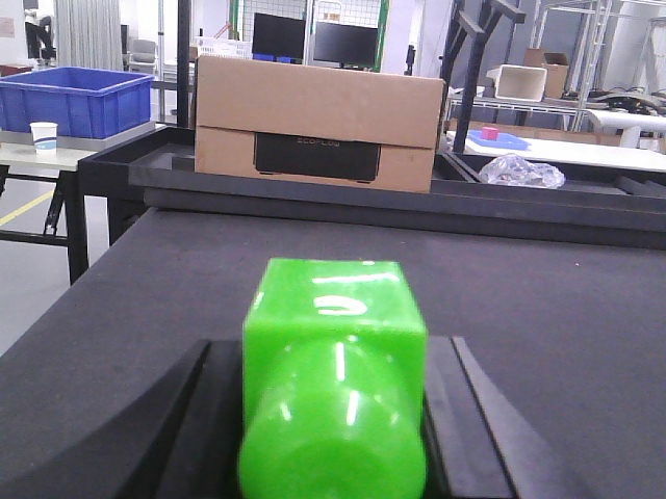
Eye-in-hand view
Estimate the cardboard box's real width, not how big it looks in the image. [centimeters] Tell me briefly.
About 21.0 centimetres across.

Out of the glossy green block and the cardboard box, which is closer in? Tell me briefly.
The nearer one is the glossy green block.

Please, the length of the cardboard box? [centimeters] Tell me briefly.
Roughly 44.7 centimetres at its longest.

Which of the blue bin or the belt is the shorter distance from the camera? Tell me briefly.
The belt is closest.

